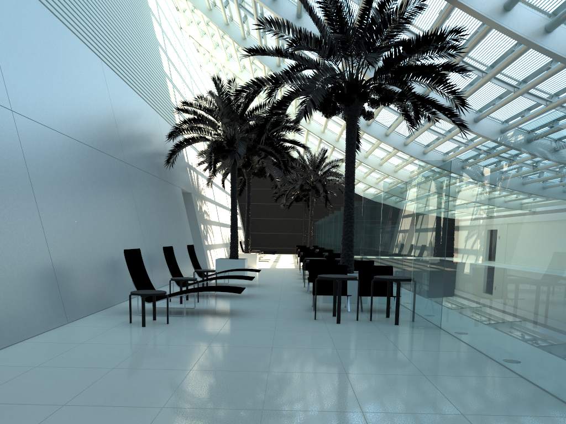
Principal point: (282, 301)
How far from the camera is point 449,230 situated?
7.47 metres

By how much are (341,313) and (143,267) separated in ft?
12.7

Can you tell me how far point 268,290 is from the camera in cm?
1297

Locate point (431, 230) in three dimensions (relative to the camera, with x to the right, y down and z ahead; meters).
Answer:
(2.35, -1.12, 7.60)

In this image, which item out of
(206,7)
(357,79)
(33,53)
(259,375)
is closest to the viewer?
(259,375)

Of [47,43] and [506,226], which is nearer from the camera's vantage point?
[506,226]

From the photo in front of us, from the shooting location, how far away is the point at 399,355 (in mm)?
5905

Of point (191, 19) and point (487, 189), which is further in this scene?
point (191, 19)

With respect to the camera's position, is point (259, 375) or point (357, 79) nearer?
point (259, 375)

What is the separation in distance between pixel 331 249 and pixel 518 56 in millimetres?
14084

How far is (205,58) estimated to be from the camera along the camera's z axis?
33131mm

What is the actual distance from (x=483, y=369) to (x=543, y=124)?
2597mm

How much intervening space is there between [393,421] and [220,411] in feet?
4.55

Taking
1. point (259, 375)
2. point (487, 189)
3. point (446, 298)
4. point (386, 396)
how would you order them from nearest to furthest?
1. point (386, 396)
2. point (259, 375)
3. point (487, 189)
4. point (446, 298)

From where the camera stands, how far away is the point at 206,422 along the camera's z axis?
3673 mm

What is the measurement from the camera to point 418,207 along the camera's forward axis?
7556 millimetres

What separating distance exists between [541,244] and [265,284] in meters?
10.2

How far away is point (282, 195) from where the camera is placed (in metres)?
37.9

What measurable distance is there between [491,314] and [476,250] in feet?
3.26

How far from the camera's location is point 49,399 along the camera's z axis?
13.5 ft

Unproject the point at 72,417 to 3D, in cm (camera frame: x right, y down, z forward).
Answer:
(-163, 90, 373)

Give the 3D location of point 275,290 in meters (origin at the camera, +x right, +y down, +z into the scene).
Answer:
(-0.20, -0.29, 12.86)

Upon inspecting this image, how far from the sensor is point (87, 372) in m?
4.94
